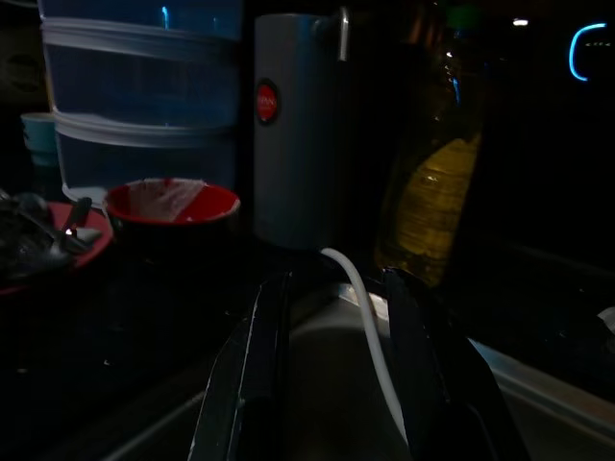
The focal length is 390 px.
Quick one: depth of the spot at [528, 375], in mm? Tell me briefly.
Along the camera's viewing axis, the spot at [528, 375] is 315 millimetres out.
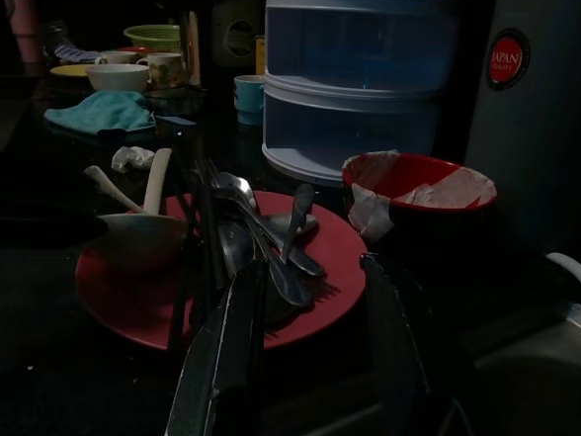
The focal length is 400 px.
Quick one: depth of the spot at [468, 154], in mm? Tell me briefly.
Along the camera's viewing axis, the spot at [468, 154] is 404 millimetres out.
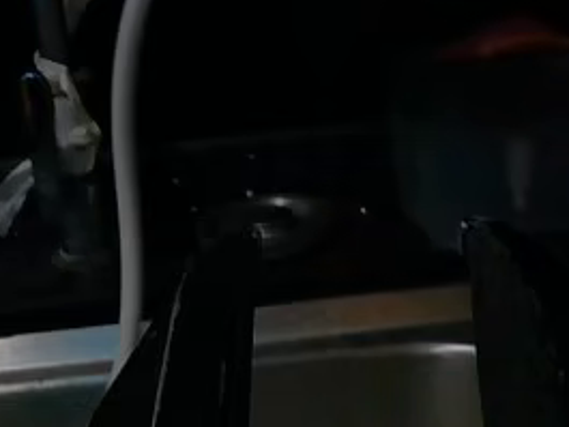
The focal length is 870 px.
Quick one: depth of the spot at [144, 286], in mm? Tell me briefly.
Along the camera's viewing axis, the spot at [144, 286] is 472 millimetres out.
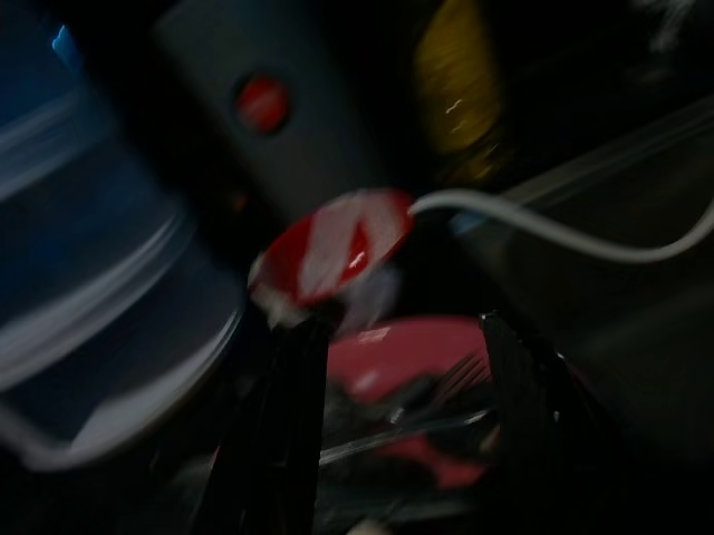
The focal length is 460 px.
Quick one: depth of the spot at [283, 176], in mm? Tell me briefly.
Along the camera's viewing axis, the spot at [283, 176] is 375 millimetres out.
